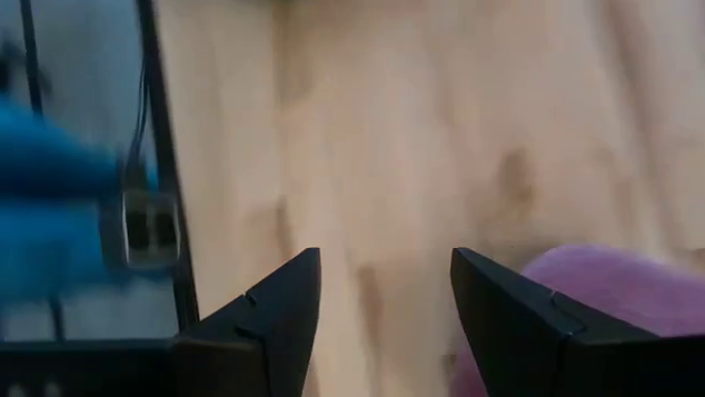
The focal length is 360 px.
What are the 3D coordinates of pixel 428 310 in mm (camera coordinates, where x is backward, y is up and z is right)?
(-229, -72, 49)

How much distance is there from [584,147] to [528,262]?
0.245 ft

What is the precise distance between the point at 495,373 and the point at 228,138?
259mm

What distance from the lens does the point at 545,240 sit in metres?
0.209

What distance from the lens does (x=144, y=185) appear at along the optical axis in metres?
0.278

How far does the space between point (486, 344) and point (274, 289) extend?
5.1cm

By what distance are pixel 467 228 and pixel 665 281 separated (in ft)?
0.340

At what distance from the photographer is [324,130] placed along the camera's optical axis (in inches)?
10.21

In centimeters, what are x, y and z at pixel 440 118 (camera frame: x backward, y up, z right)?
(-23.3, 5.2, 5.8)

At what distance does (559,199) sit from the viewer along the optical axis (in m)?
0.208

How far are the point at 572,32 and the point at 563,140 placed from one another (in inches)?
2.55

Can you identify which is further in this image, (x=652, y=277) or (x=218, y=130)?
(x=218, y=130)

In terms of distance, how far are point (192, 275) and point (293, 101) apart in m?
0.160

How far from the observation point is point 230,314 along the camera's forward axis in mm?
65

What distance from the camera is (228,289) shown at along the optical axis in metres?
0.279

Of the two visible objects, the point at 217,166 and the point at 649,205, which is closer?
the point at 649,205

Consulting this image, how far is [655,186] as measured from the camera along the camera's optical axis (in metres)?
0.193

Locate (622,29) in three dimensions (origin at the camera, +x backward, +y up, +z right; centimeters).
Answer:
(-20.2, 9.7, 15.5)

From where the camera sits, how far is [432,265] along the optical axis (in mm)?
230

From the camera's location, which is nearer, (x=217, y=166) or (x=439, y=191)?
(x=439, y=191)

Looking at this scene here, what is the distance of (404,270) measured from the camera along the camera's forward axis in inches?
9.28
